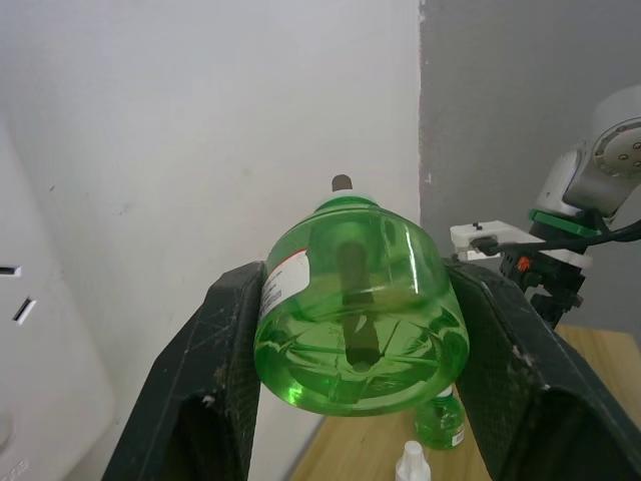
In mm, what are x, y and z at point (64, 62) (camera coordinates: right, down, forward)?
(-100, -70, 155)

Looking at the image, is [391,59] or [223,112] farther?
[391,59]

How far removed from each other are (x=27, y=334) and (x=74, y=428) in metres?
0.041

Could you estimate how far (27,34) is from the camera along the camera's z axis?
5.61 inches

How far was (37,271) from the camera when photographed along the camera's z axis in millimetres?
128

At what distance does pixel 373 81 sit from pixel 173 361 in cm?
44.5

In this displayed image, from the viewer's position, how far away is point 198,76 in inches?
8.64

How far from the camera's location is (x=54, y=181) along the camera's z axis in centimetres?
15.3

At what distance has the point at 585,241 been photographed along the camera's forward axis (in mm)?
285

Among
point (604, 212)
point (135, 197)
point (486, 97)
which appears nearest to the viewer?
point (135, 197)

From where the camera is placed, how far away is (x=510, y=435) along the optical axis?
0.063 m

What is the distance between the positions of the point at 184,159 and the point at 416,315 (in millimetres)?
178

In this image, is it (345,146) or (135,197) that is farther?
(345,146)

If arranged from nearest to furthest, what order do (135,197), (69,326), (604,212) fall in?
(69,326) < (135,197) < (604,212)

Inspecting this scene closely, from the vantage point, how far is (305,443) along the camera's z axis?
13.84 inches

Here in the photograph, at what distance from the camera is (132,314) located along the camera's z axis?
187mm

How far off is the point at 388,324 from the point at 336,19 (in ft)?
1.218

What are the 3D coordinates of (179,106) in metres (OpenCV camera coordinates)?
(-0.074, -0.070, 0.209)

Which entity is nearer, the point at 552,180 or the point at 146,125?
the point at 146,125

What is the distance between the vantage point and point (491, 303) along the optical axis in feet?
0.231

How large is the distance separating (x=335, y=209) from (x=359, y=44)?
15.10 inches

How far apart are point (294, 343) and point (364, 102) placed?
40.1cm

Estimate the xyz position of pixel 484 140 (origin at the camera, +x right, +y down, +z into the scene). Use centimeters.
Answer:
(24.9, -14.8, 59.1)
